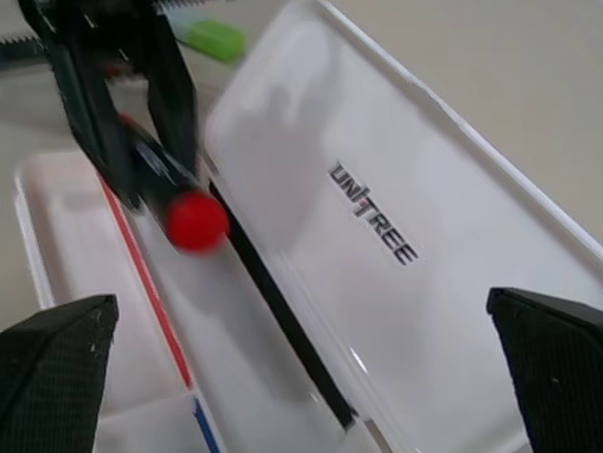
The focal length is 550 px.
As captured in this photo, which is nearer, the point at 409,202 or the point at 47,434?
the point at 47,434

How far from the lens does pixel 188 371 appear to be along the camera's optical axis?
197 millimetres

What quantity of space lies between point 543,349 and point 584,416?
0.51 inches

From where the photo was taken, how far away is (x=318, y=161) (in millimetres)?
211

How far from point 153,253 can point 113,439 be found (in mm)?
84

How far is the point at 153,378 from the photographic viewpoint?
0.196 m

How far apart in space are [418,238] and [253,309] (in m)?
0.078

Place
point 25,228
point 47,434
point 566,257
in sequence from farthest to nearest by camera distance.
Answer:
point 25,228 > point 566,257 > point 47,434

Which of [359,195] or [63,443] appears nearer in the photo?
[63,443]

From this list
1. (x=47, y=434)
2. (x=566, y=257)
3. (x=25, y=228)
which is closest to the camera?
(x=47, y=434)

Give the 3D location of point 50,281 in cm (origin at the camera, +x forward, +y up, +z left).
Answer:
(21.1, -2.2, 10.0)

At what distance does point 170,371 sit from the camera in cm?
20.0

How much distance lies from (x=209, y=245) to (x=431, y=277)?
2.83 inches

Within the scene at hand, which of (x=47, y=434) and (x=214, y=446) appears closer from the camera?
(x=47, y=434)

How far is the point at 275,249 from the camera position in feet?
0.698

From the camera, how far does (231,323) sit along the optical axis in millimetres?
216

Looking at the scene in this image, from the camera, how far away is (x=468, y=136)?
0.583ft

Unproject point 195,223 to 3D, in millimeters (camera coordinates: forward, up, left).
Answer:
(170, 1, 33)

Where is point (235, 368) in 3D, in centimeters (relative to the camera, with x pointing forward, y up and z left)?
(20.1, -5.3, 2.5)

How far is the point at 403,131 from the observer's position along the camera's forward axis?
0.193m

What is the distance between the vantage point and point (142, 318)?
0.213m

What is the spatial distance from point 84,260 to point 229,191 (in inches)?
2.67

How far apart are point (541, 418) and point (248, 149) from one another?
16.9 cm
